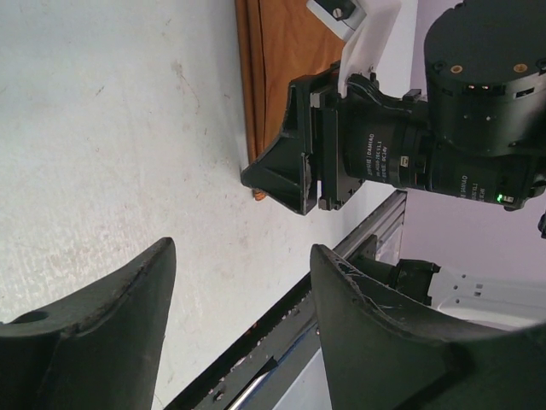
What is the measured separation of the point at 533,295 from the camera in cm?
42.8

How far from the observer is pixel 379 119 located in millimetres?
244

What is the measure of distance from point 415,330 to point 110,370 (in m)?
0.061

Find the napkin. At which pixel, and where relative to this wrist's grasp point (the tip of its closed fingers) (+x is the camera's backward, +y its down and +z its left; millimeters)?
(293, 51), offset (-213, -169, -31)

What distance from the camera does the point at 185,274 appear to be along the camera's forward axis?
0.298 metres

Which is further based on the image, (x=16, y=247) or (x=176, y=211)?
(x=176, y=211)

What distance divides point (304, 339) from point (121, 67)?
1.389 ft

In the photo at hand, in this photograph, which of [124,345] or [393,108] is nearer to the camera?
[124,345]

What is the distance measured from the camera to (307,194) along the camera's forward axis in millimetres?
282

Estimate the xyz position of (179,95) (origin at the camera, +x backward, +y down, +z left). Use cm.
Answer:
(-25.8, -7.8, 6.7)

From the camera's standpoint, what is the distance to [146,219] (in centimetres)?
25.4

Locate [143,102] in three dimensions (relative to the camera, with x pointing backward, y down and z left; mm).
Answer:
(-233, -67, 85)

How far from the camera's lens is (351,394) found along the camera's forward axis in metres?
0.094

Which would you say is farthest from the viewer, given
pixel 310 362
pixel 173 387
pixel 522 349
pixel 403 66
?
pixel 403 66

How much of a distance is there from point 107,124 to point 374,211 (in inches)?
22.59

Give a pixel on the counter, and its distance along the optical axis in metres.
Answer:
[11, 128], 0.172 metres

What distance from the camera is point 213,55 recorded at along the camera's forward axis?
0.916 ft

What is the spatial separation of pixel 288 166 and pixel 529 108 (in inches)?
6.38

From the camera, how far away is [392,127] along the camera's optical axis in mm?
238
